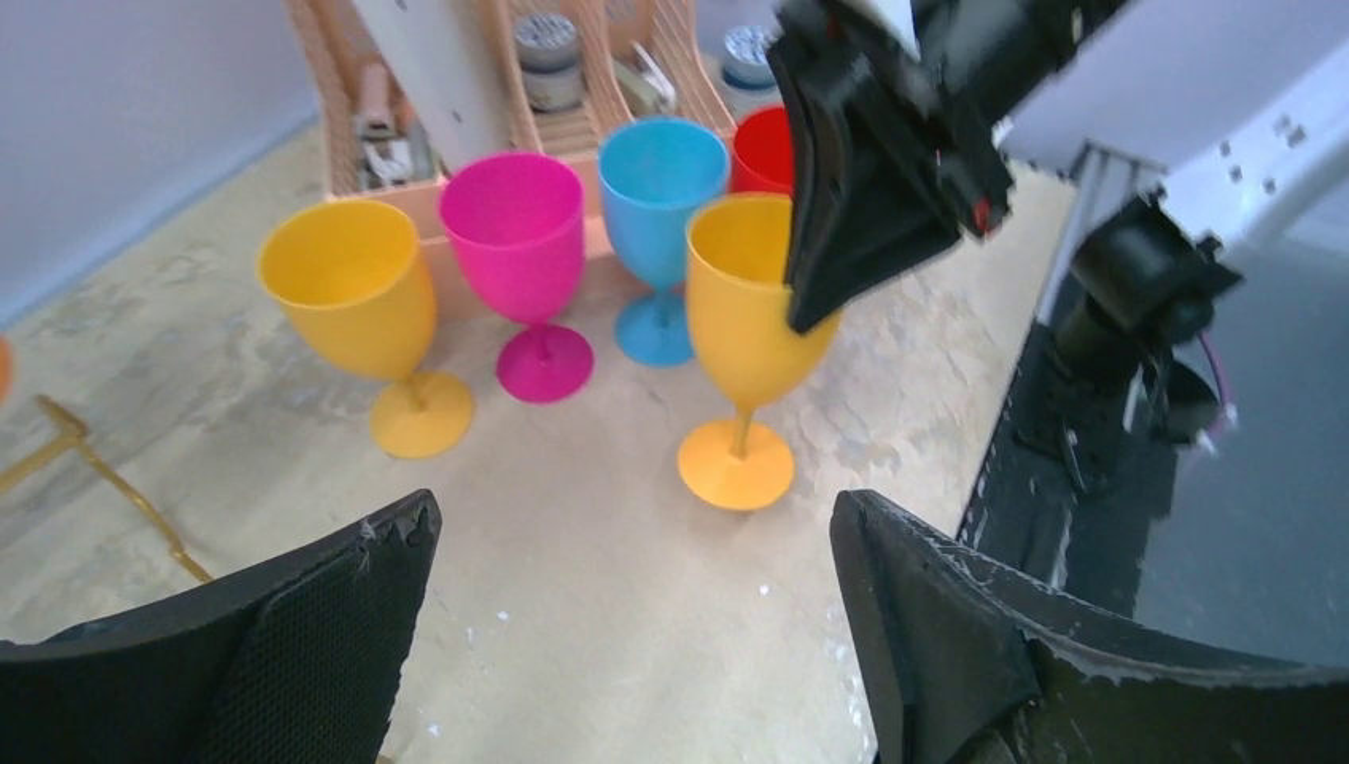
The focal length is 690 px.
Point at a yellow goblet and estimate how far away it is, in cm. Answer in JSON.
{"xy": [737, 468], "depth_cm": 43.7}
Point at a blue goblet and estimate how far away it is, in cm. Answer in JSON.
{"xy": [662, 158], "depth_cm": 45.8}
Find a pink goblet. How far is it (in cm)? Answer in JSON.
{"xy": [513, 199], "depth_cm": 43.0}
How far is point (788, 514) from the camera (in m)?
0.468
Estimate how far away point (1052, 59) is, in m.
0.225
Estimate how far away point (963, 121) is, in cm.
22.4
